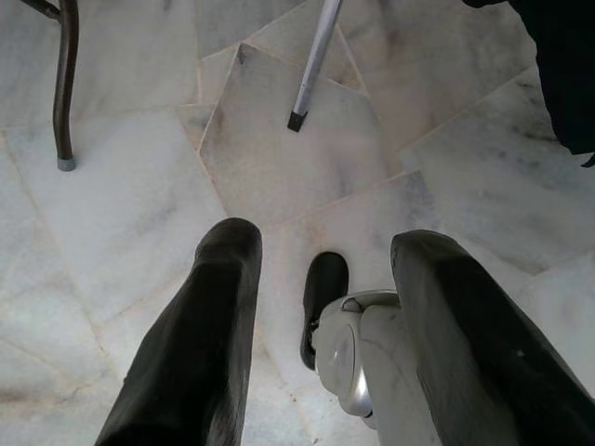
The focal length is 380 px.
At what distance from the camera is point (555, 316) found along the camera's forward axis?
2.143 feet

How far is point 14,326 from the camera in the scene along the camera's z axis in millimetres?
643

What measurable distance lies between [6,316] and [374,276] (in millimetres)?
634

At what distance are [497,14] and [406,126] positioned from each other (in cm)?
26.5

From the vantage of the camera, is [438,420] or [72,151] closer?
[438,420]

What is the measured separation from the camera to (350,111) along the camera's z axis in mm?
656

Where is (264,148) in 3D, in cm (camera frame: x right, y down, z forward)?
(-6.2, -12.9, 65.2)

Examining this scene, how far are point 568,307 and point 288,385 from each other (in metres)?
0.504

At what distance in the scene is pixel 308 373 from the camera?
640 millimetres

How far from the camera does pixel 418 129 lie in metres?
0.658

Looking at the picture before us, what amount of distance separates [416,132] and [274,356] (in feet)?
1.502

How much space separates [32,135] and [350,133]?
1.805 feet

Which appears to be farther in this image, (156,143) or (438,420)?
(156,143)

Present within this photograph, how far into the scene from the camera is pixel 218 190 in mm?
650

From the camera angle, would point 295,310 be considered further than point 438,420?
Yes

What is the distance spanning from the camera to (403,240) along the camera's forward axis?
10.1 centimetres

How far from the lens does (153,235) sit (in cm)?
64.8

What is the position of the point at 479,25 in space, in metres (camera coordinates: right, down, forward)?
(0.319, -0.353, 0.668)

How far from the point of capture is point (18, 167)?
64.9cm

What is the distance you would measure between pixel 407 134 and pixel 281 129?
220 mm

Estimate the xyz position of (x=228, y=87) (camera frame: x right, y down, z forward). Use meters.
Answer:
(-0.125, -0.235, 0.653)
